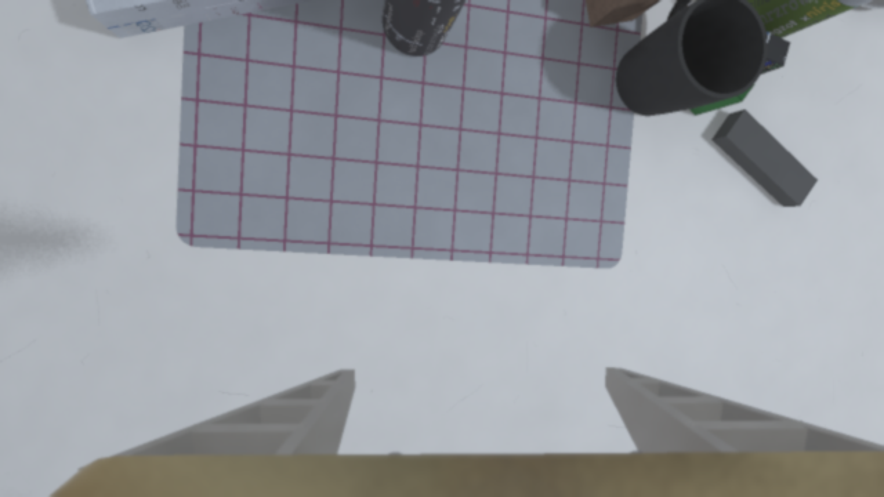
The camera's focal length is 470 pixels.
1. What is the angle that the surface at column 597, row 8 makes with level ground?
~90°.
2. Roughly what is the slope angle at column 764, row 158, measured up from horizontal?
~0°.
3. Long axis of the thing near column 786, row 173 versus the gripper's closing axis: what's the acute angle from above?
~37°.
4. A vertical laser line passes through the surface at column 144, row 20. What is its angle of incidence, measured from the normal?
~90°.
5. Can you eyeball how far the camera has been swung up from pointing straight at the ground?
~12°.
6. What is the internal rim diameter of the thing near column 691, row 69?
~7 centimeters.
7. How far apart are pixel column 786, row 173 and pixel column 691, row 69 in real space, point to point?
~14 centimeters.
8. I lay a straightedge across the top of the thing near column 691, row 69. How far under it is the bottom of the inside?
~8 centimeters.
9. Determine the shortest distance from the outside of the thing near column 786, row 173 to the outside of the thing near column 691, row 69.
~5 centimeters.
